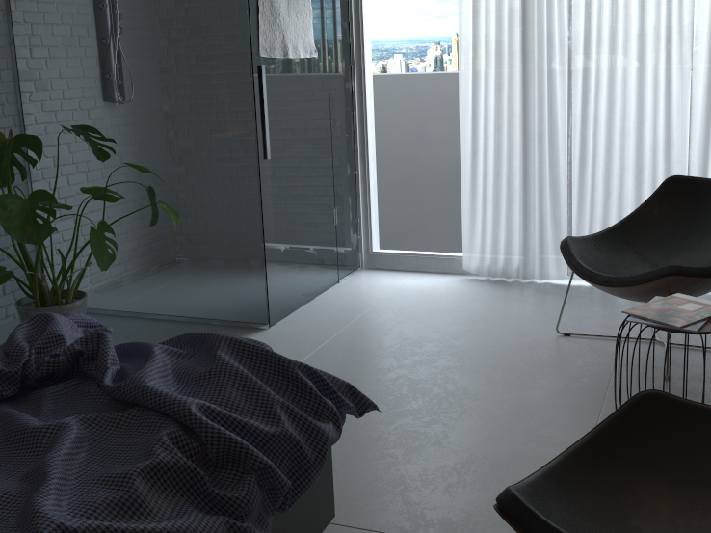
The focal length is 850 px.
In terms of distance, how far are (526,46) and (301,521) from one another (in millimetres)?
3074

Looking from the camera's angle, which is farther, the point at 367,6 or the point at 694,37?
the point at 367,6

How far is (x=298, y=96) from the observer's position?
4342 millimetres

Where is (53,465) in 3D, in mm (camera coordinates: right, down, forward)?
(-558, 366, 1614)

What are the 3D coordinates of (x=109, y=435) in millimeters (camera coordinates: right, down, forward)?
(-508, 347, 1797)

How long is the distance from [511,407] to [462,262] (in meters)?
1.92

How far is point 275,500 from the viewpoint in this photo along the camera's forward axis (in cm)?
180

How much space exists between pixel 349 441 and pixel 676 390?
1283 millimetres

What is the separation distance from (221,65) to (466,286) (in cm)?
183

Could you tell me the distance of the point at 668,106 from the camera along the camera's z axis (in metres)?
4.25

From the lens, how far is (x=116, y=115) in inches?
168

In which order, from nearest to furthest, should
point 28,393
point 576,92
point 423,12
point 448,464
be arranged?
point 28,393 < point 448,464 < point 576,92 < point 423,12

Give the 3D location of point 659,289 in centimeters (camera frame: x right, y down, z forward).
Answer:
(119, 9, 330)

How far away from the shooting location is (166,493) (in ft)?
5.33

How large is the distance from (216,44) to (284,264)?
1.13 meters

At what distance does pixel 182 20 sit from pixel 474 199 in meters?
1.86

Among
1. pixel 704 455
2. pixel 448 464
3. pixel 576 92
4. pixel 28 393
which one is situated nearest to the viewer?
pixel 704 455

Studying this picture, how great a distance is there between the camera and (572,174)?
4585mm

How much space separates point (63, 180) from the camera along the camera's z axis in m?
4.49

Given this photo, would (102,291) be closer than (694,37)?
No

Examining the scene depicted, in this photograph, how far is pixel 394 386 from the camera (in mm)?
3425

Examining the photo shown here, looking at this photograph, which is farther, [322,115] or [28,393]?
[322,115]

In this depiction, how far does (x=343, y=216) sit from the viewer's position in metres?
4.97
